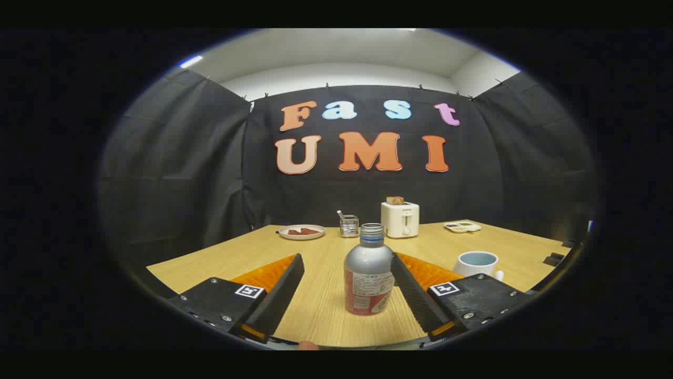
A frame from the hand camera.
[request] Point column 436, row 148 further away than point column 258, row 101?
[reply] nope
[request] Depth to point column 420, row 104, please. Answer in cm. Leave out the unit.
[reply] 79.8
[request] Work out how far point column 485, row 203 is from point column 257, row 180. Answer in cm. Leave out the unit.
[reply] 135.1
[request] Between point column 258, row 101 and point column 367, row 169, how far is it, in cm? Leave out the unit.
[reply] 94.8
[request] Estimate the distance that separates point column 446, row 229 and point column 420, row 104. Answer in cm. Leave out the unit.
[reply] 80.4
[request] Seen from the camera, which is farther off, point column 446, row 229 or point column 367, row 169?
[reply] point column 367, row 169
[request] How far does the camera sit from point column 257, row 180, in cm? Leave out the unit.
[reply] 91.0
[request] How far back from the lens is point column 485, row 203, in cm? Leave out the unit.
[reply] 74.6
